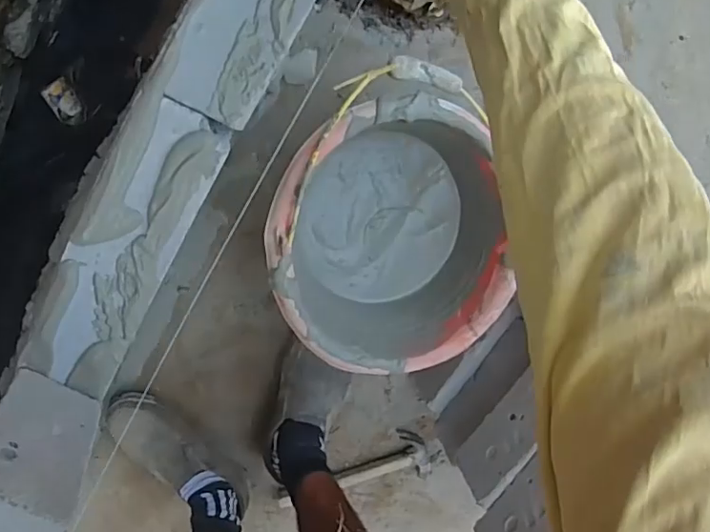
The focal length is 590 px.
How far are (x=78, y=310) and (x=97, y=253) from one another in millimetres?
65

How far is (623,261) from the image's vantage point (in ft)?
0.653

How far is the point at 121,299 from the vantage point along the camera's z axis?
53.7 centimetres

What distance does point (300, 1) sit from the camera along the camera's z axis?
1.597ft

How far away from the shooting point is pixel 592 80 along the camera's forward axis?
229mm

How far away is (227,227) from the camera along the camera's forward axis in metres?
0.756

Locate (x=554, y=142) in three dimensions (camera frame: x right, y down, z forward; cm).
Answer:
(8.5, -5.2, 23.1)

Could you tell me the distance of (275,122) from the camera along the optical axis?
72.3 cm

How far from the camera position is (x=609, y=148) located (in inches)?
8.46

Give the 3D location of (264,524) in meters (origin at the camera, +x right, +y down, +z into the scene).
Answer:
(-0.145, 0.447, 0.940)

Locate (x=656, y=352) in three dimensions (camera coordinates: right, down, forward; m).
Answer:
(0.105, 0.026, 0.181)

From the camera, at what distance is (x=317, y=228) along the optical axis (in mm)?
687

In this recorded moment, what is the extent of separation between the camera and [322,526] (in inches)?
25.24
